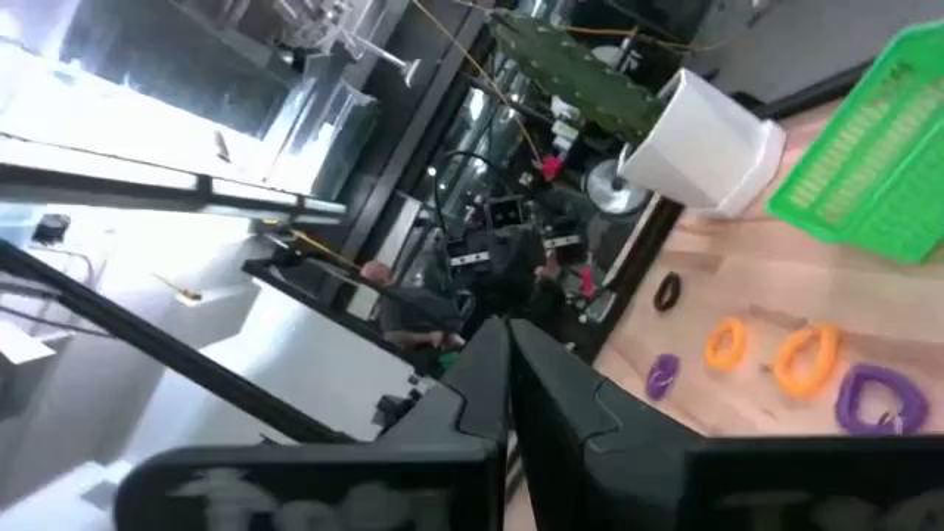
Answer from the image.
Q: Would lifting the purple spring keychain at (863, 373) straight up in the picture leave it on the left side of the image?
A: No
Q: If the gripper shifted slightly left, as seen from its camera, would its distance to the orange spring keychain at (801, 385) become larger or smaller?
A: Larger
